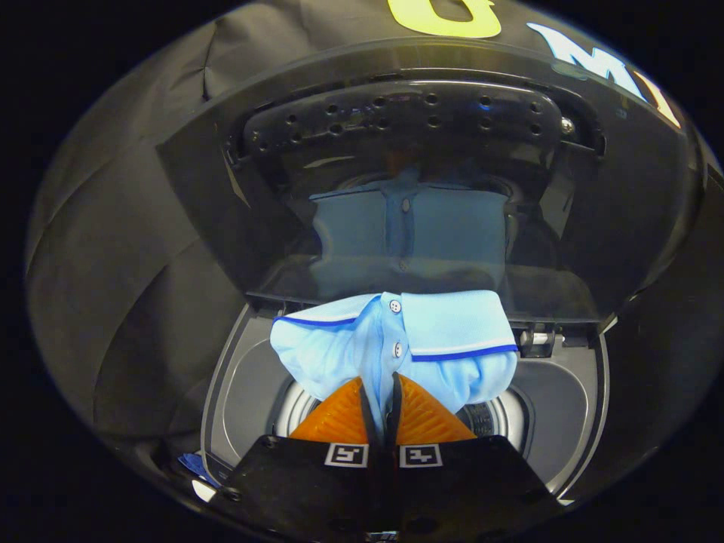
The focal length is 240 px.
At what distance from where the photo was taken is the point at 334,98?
9.7cm

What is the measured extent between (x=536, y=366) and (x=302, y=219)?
234 mm

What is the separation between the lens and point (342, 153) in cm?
12.8

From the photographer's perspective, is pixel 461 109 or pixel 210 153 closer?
pixel 461 109

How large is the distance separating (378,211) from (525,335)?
163 mm

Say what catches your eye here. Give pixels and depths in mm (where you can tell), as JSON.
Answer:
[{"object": "shirt", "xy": [392, 343]}, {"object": "washing machine", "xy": [226, 385]}, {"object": "glossy dark lid", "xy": [215, 188], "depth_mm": 168}]

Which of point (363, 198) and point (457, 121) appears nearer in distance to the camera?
point (457, 121)

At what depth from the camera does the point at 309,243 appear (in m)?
0.20

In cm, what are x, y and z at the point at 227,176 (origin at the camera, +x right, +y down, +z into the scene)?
(-10.9, -8.5, 15.6)

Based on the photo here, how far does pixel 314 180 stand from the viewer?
14.8 cm

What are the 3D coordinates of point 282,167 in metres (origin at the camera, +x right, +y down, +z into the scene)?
(-0.055, -0.080, 0.143)

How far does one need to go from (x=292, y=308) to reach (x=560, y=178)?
0.26m

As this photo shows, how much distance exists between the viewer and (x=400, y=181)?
5.35 inches

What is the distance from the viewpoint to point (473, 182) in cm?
12.3

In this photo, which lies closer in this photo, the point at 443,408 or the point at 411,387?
the point at 443,408

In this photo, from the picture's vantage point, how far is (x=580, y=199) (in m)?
0.10

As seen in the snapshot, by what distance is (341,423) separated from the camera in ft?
0.28

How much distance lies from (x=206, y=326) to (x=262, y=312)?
0.07m
